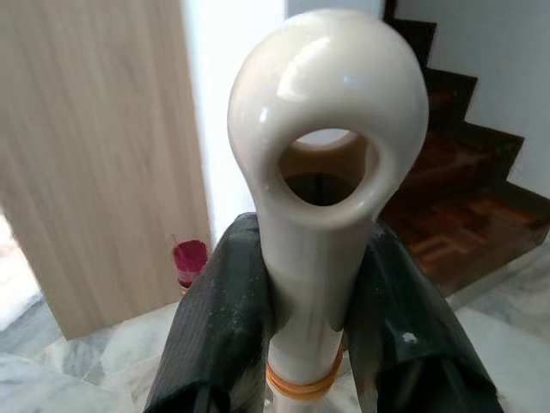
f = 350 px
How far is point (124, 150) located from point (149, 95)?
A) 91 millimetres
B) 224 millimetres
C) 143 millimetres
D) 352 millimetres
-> C)
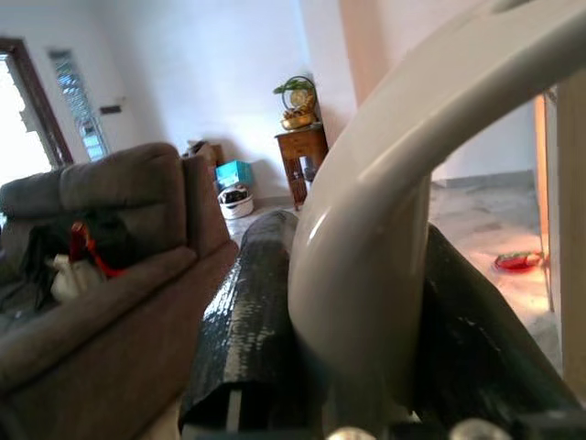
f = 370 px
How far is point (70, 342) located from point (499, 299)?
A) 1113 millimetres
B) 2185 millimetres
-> A)
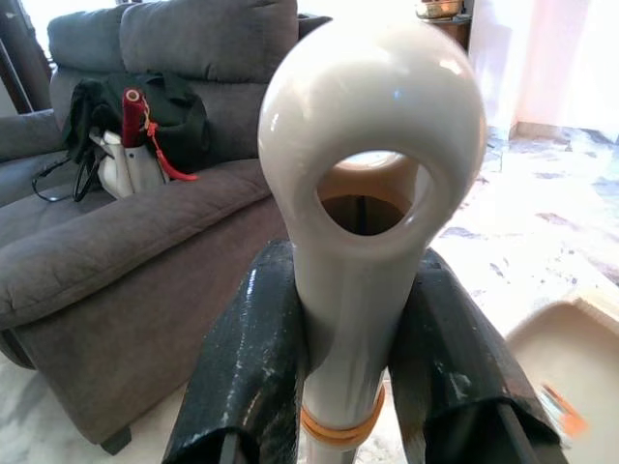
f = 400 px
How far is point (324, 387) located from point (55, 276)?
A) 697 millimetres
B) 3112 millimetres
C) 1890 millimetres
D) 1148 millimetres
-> A)
